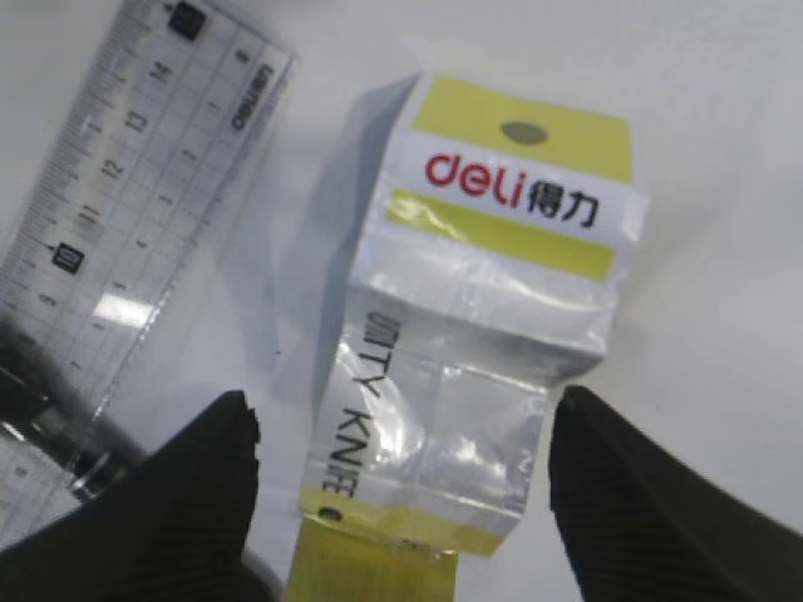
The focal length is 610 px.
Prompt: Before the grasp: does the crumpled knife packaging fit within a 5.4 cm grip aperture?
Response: Yep

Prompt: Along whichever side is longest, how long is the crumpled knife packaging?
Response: around 8.5 cm

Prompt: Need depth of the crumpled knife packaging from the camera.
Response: It's about 9.2 cm away.

